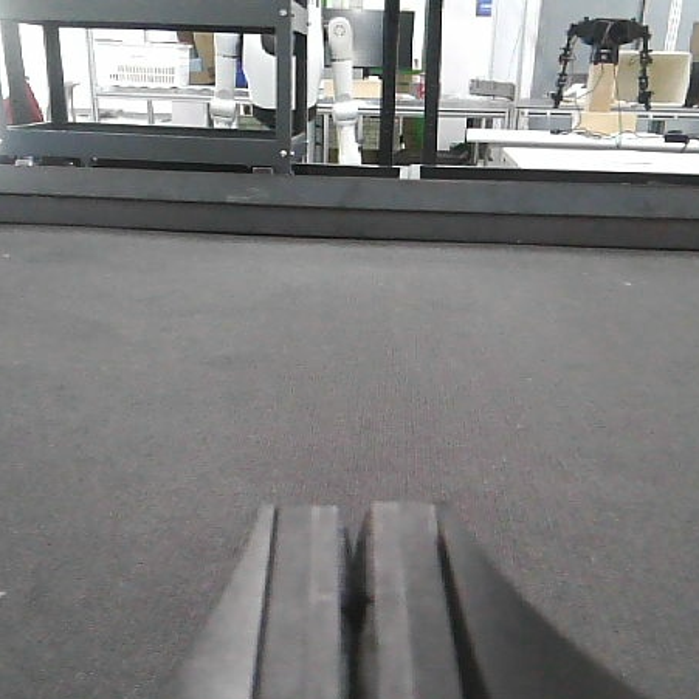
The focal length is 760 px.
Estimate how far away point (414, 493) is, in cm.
42.6
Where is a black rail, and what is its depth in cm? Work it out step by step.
Pixel: (316, 192)
Edge pixels: (344, 238), (346, 179)
Apparent span = √((346 − 344)² + (238 − 179)²) = 59 px
True span ≈ 7.6 cm
Depth = focal length × true span / apparent span = 760 × 7.6 / 59 = 97.9 cm
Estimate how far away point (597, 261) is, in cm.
94.5
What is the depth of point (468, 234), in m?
1.001
